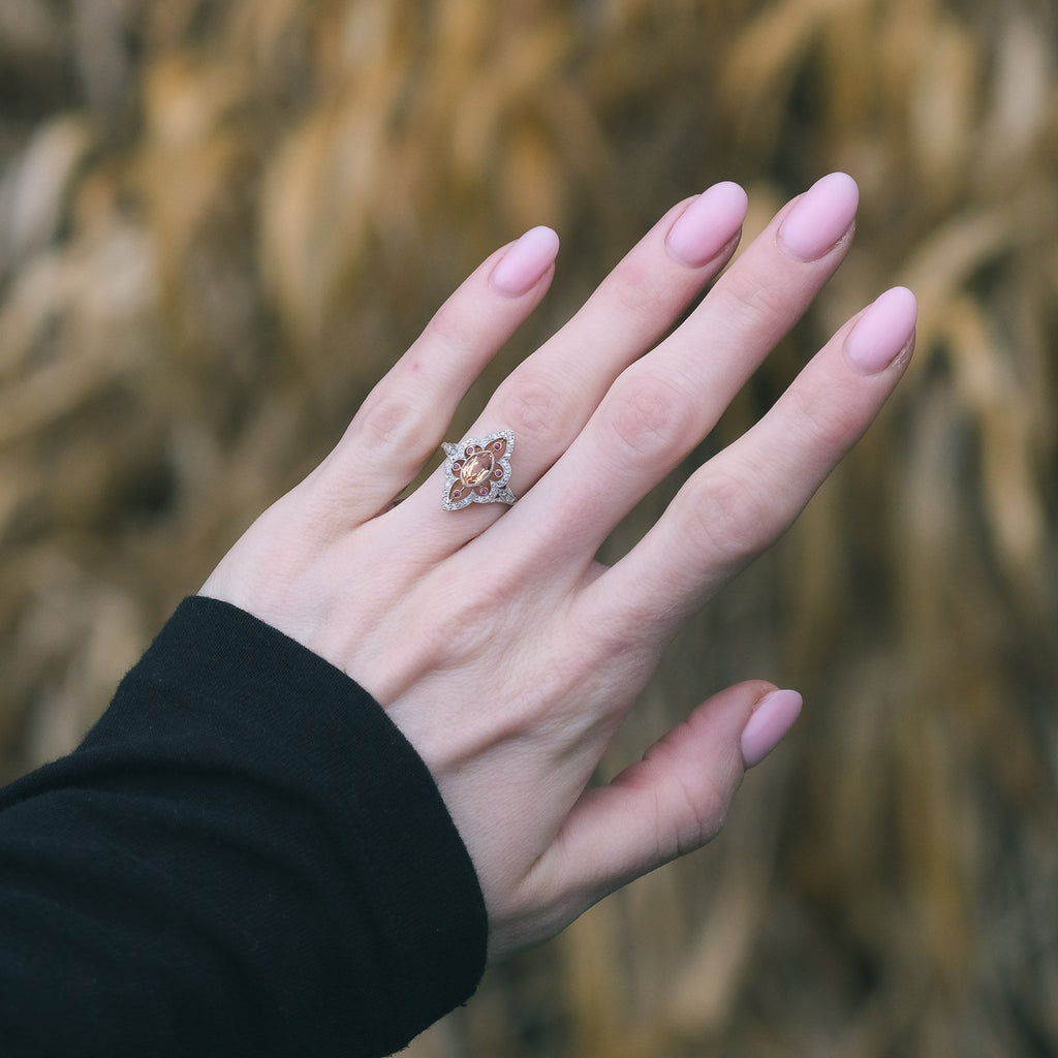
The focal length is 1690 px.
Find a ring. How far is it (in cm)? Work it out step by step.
Location: (478, 471)
Endpoints: (446, 510), (511, 431)
Size in the image = sqrt((511 - 446)**2 + (510 - 431)**2) = 102 px
True size ~ 1.9 cm
Distance from the camera = focal length * true size / size in the image = 1690 * 1.9 / 102 = 31.5 cm
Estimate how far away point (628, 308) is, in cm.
32.2
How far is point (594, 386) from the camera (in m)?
0.324
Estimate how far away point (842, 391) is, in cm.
29.6
